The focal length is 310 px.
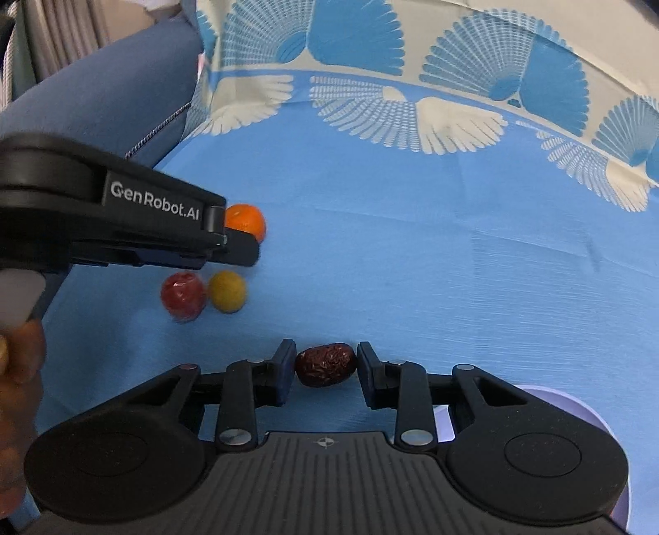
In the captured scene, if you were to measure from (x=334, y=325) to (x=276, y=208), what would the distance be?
0.393ft

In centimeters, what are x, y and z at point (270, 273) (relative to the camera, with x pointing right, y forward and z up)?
(-4.1, 21.7, 0.2)

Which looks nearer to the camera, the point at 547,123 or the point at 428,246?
the point at 428,246

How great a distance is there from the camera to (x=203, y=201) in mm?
102

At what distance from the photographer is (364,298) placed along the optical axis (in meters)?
0.204

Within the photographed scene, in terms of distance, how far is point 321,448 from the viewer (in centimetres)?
5.4

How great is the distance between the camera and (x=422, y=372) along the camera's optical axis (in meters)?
0.089

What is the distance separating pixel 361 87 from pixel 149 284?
361mm

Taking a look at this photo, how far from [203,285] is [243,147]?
199 mm

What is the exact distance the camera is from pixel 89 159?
57 millimetres

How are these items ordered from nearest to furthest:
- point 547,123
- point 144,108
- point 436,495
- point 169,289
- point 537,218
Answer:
1. point 436,495
2. point 169,289
3. point 537,218
4. point 144,108
5. point 547,123

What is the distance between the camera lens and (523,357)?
0.560 feet

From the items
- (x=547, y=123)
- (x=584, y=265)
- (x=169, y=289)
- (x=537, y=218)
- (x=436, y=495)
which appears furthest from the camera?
(x=547, y=123)

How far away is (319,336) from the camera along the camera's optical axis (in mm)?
189

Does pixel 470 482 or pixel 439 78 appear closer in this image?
pixel 470 482

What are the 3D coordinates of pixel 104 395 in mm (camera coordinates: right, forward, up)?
(-153, 159, -82)

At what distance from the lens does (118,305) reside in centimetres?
19.9

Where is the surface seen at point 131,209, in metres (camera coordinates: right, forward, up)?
(-0.055, 0.073, 0.019)

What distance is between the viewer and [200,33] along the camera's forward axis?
32.2 centimetres

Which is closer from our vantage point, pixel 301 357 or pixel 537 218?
pixel 301 357

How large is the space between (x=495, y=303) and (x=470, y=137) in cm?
22.7

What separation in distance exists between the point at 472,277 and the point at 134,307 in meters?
0.254

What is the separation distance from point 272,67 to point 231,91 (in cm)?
7.3
